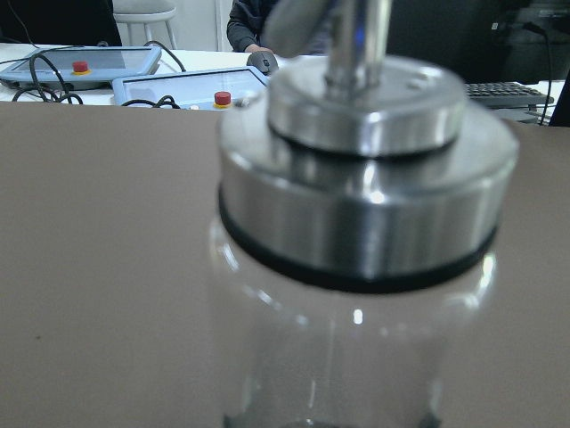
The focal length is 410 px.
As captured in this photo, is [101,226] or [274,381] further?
[101,226]

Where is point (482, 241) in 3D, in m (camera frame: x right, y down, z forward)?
(0.148, 0.022, 0.311)

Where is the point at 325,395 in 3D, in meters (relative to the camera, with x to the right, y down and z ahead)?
(0.019, 0.090, 0.202)

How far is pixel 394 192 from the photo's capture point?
271 mm

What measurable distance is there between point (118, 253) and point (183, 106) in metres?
0.48

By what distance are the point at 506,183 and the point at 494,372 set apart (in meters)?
0.21

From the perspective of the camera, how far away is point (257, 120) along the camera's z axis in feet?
1.16

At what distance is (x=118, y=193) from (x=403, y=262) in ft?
0.78

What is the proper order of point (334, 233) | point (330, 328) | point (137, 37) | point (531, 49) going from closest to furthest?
point (330, 328), point (334, 233), point (531, 49), point (137, 37)

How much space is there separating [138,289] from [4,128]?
314 mm

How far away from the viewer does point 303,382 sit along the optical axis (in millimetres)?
206

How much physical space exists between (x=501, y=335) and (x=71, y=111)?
1.629ft

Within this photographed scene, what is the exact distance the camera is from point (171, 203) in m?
0.34

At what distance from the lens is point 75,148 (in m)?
0.41

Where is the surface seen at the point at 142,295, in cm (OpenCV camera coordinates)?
(-8.9, 5.2, 25.7)

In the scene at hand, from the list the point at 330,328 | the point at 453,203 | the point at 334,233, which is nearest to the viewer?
the point at 330,328

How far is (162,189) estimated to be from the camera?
0.36 meters

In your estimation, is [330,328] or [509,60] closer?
[330,328]

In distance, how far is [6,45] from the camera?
44.04 inches

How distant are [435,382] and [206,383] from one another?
118mm

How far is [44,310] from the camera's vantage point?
0.800 feet

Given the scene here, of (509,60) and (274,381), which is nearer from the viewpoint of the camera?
(274,381)

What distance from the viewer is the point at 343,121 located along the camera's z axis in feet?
0.89
